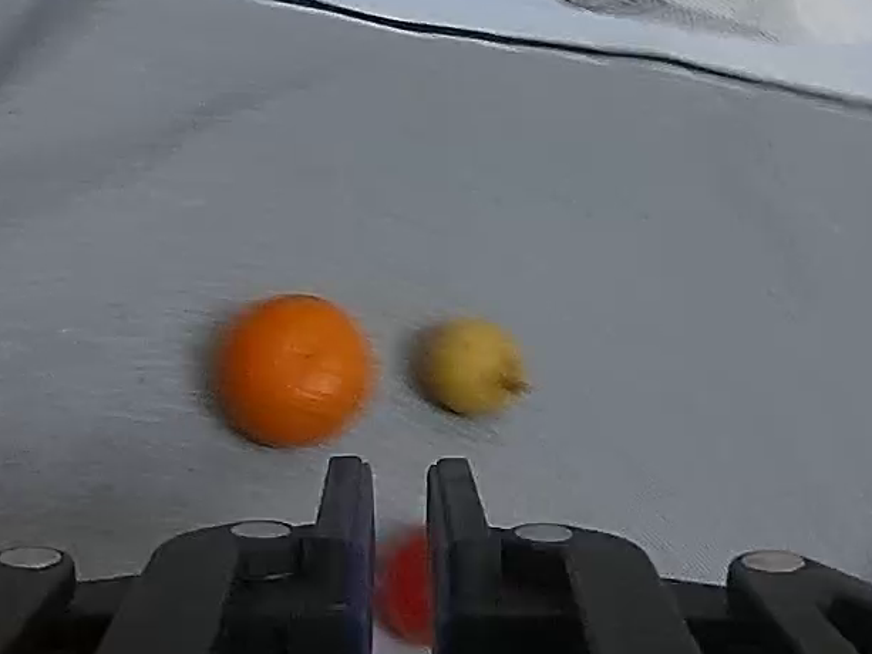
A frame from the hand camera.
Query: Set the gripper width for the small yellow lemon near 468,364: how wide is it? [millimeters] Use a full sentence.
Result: The width across the small yellow lemon near 468,364 works out to 29 millimeters.
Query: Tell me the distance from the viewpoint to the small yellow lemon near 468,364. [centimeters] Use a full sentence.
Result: Measured from the camera, the small yellow lemon near 468,364 is 28.1 centimeters away.
